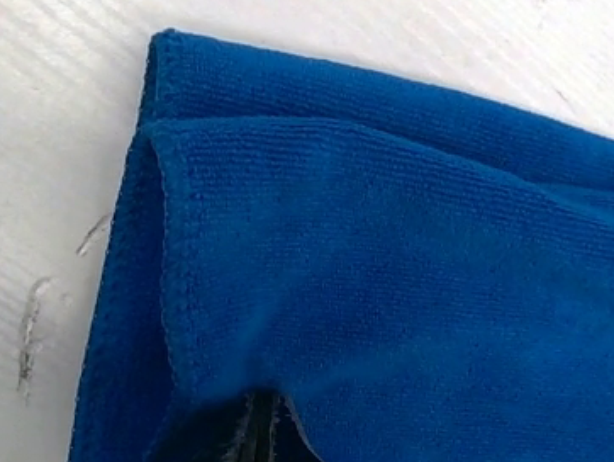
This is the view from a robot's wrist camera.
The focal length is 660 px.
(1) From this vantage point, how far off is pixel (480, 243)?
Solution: Roughly 15.3 cm.
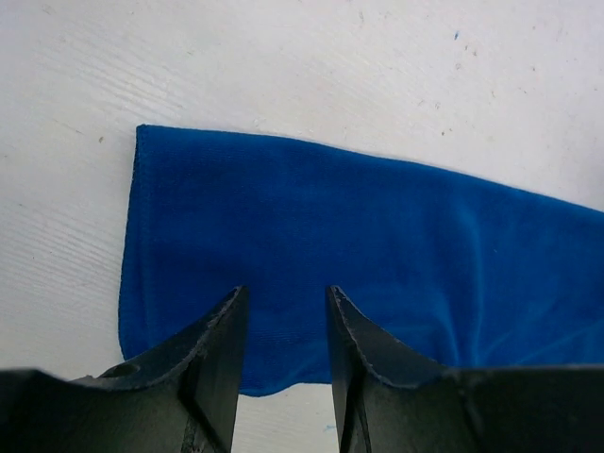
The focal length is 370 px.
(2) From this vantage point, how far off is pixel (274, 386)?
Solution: Roughly 22.4 cm.
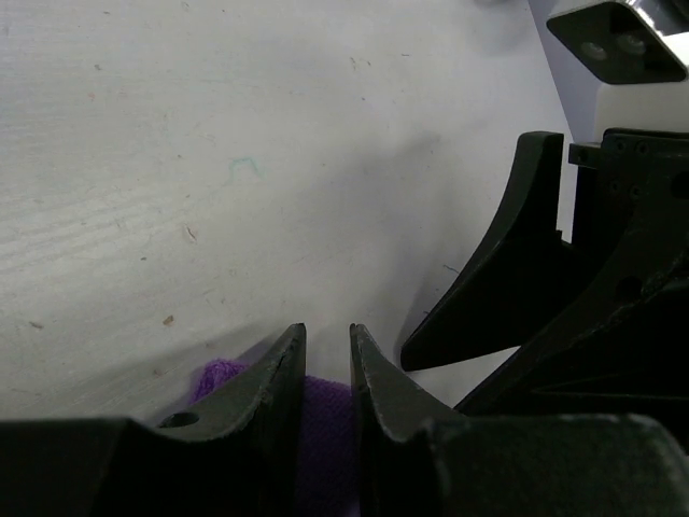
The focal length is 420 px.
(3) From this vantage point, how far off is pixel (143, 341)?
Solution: Roughly 12.0 cm.
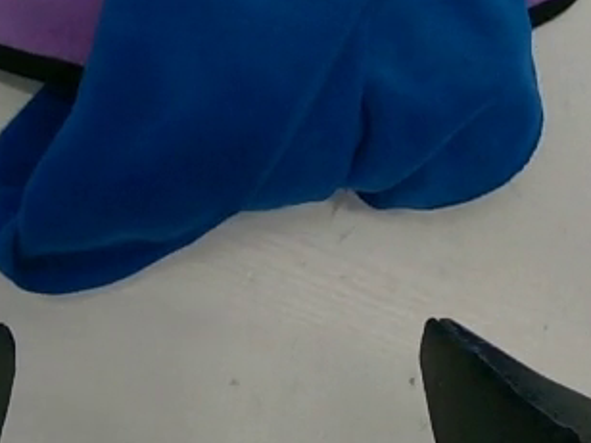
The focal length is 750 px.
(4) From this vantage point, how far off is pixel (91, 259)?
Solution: Roughly 28.7 cm.
